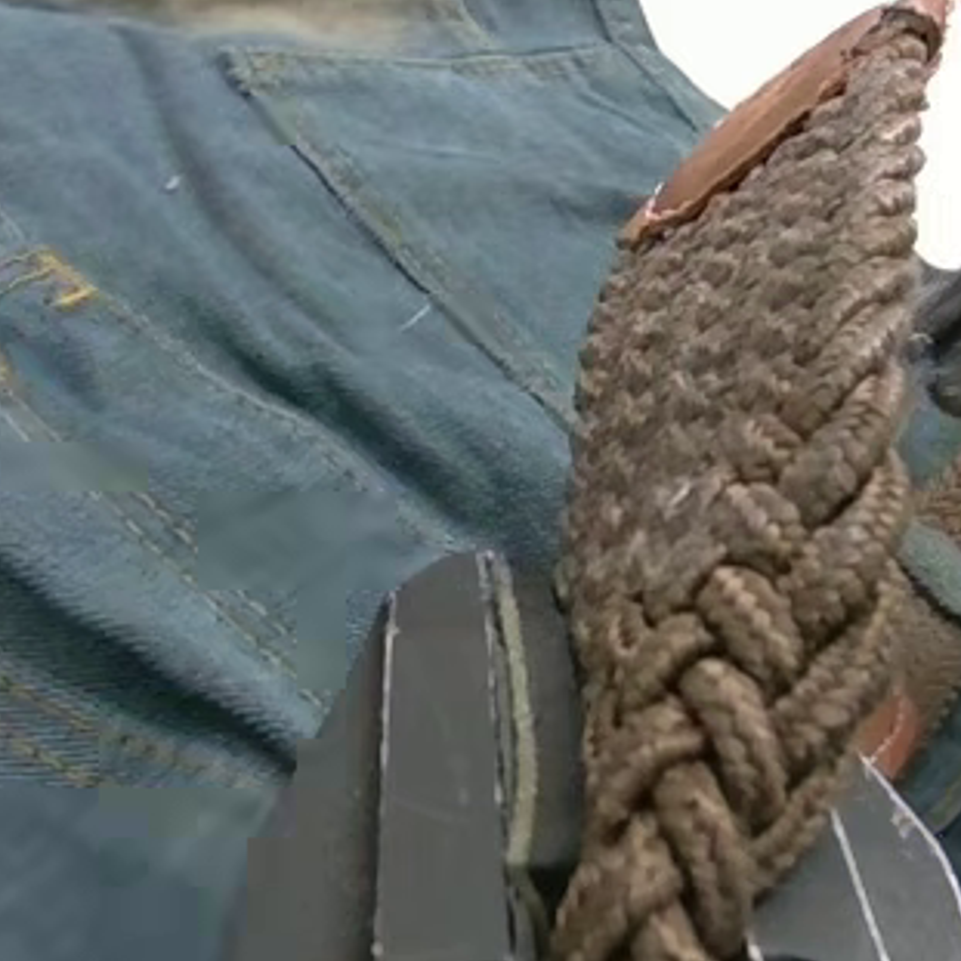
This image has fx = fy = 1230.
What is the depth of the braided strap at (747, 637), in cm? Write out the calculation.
Real size ≈ 1.8 cm
Edge pixels: (572, 622), (889, 650)
Apparent size = sqrt((889 - 572)^2 + (650 - 622)^2) = 318 px
Distance = focal length * real size / apparent size = 1230 * 1.8 / 318 = 7.0 cm
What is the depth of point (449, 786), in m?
0.065
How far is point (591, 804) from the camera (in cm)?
6.2
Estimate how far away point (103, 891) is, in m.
0.162
